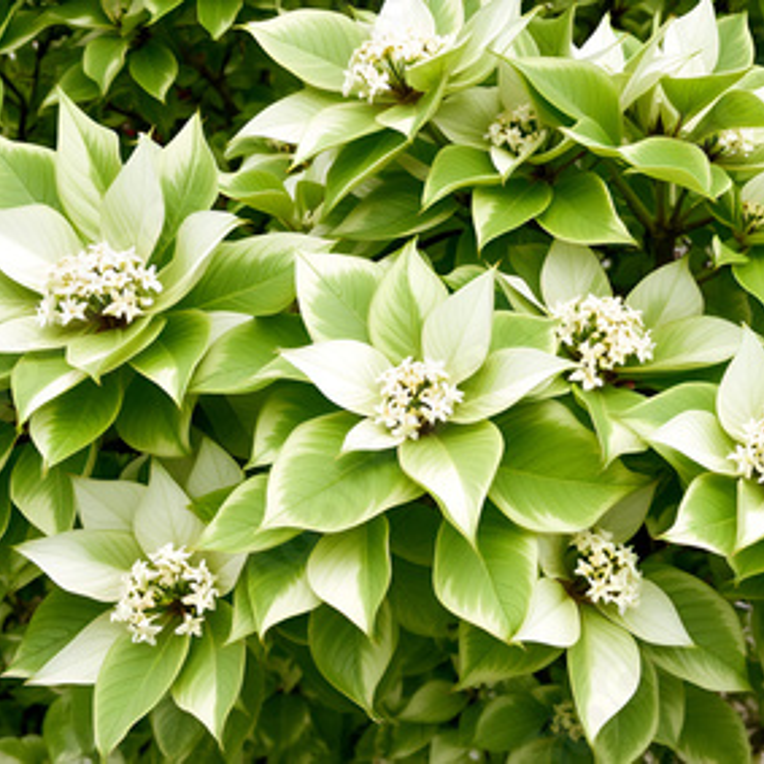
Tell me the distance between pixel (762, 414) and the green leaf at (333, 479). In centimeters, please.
23.3
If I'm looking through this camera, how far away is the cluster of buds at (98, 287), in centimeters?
87.0
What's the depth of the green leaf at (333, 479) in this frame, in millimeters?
823
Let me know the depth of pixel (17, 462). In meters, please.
0.929
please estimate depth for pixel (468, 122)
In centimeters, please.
95.8
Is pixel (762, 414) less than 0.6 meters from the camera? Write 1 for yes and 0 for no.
0
